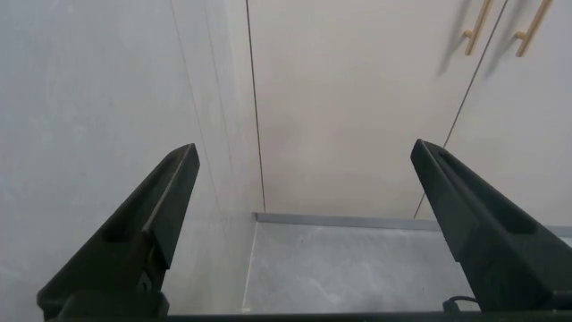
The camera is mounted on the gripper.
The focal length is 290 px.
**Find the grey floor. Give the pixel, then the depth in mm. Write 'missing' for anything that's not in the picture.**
[357, 273], 797 millimetres

